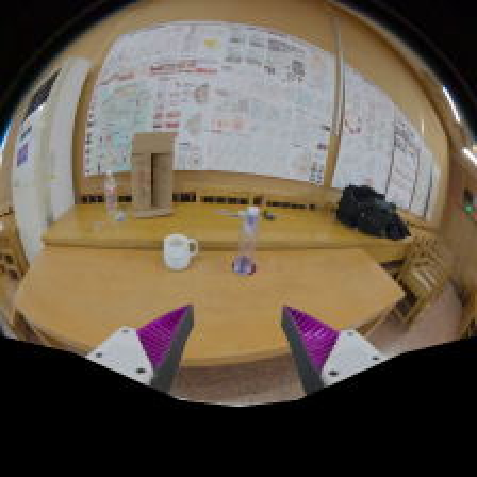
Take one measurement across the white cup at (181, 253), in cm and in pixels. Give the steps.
Actual size: about 11.5 cm
Endpoints: (181, 235), (181, 269)
Size in the image = 269 - 235 = 34 px
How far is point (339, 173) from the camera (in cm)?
121.8
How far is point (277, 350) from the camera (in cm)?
40.6
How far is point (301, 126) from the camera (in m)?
1.001
